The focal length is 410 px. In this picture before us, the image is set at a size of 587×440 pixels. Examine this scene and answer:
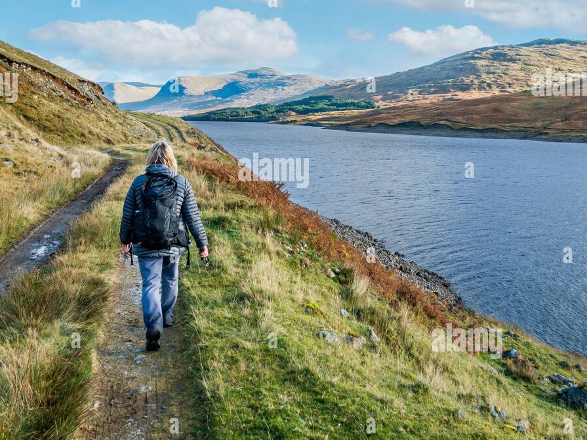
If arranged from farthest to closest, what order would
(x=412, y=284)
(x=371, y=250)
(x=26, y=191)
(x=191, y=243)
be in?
(x=371, y=250) → (x=412, y=284) → (x=26, y=191) → (x=191, y=243)

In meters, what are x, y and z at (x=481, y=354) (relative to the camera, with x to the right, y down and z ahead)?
(5.46, 3.91, 12.49)

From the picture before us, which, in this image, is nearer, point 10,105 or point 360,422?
point 360,422

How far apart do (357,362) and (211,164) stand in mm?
18116

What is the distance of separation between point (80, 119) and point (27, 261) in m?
36.9

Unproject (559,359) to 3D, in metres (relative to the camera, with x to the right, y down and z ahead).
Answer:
(8.53, 4.46, 13.85)

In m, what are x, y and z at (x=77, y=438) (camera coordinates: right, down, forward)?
(-2.24, 2.26, 4.27)

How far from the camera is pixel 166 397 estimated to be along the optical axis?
5.21 metres

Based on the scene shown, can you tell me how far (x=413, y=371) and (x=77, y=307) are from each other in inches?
246

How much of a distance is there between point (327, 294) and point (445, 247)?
1634 centimetres

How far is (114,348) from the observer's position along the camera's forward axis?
6.23 metres

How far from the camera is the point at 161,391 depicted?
534 cm

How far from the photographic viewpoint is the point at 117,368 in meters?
5.73

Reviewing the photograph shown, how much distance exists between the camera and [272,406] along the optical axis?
5163mm

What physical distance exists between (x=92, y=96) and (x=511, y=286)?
5437 cm

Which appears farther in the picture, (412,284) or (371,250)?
(371,250)

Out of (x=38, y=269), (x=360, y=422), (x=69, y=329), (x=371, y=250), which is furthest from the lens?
(x=371, y=250)

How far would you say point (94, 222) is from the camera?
37.6 feet

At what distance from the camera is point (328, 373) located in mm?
6127

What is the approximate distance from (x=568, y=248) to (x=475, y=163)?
41.8 m

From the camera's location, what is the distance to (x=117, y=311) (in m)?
7.44

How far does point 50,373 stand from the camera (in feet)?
16.4
